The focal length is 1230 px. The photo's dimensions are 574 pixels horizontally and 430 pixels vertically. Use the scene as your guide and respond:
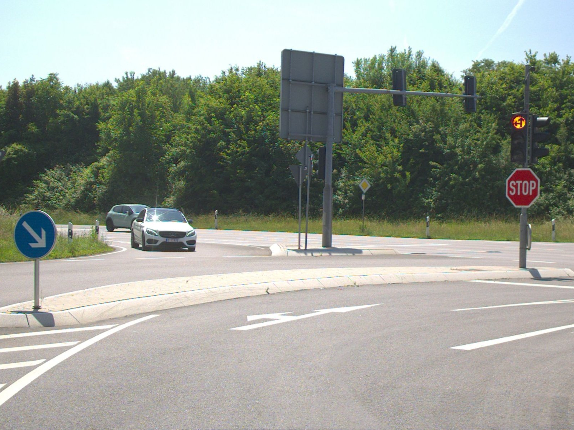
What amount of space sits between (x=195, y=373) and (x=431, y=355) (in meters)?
2.69

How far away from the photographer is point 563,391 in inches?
384

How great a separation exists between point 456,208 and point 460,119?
646cm

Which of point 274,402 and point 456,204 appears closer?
point 274,402

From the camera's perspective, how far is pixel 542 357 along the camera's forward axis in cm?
1208

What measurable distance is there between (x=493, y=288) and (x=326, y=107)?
63.9ft

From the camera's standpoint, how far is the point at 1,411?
28.1ft

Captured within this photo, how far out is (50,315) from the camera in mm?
14772

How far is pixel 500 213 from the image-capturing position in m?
72.8

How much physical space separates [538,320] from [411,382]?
6.31 metres

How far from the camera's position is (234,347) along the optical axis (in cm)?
1258

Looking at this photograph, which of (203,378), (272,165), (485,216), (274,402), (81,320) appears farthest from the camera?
(272,165)

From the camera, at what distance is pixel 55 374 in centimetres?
1031

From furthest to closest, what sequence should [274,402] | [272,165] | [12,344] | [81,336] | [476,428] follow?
[272,165], [81,336], [12,344], [274,402], [476,428]

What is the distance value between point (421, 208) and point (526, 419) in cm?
6617

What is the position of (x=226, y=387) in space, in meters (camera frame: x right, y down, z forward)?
(-0.49, 1.39, 9.94)

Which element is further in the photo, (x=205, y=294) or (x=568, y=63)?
(x=568, y=63)

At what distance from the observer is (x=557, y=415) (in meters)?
8.74

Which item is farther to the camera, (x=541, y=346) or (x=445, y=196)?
(x=445, y=196)

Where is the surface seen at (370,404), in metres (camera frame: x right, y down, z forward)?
(0.62, 1.38, 9.05)

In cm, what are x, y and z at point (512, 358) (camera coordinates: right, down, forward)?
(218, 138, 1190)

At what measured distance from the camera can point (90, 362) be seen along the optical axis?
441 inches

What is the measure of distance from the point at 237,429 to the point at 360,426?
81cm
